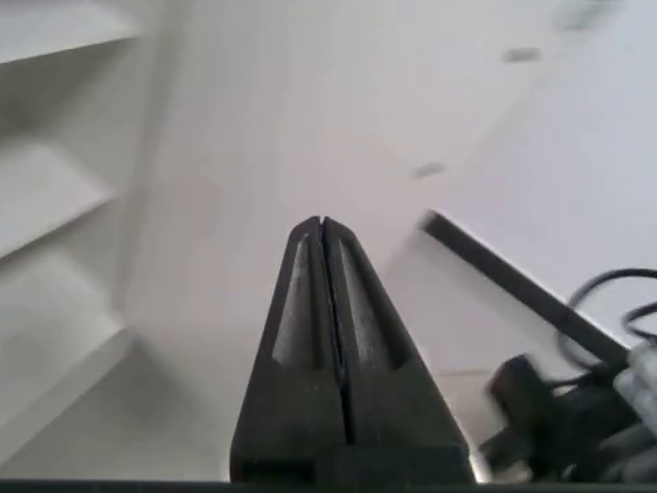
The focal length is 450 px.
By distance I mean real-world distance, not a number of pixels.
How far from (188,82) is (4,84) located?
0.184 meters

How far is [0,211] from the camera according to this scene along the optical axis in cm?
29.9

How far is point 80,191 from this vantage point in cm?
34.3

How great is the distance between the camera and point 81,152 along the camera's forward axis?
0.354 metres

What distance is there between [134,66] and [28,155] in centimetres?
13.7

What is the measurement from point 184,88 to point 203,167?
0.066 metres

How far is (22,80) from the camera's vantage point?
1.132ft

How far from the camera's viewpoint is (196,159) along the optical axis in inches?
13.76

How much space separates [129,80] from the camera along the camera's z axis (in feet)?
1.008

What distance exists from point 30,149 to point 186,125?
0.495ft

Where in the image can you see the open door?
[301,110]

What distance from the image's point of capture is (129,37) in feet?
0.960

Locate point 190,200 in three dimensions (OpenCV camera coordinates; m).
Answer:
(-0.119, -0.039, 0.372)

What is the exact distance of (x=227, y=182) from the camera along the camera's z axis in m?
0.366

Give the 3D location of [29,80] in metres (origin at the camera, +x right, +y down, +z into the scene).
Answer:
(-0.246, -0.137, 0.341)
